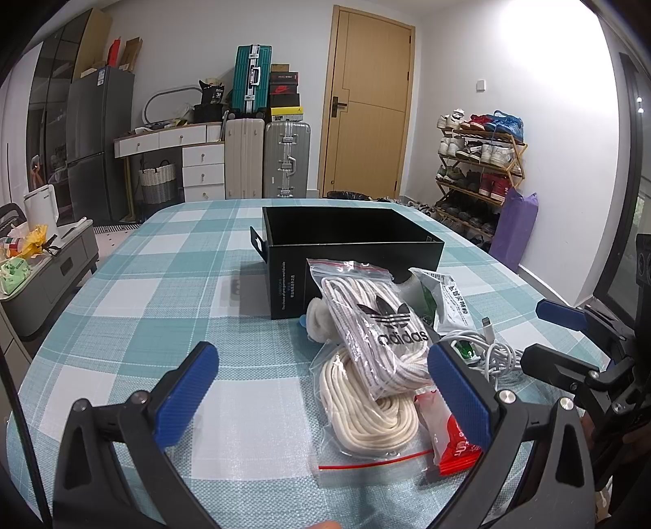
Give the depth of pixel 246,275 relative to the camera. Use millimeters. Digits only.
289
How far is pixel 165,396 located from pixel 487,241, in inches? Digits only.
68.5
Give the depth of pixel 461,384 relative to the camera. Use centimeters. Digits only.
7.8
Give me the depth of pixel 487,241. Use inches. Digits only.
54.1
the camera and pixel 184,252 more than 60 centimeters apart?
no
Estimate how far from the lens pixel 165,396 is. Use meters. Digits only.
0.062
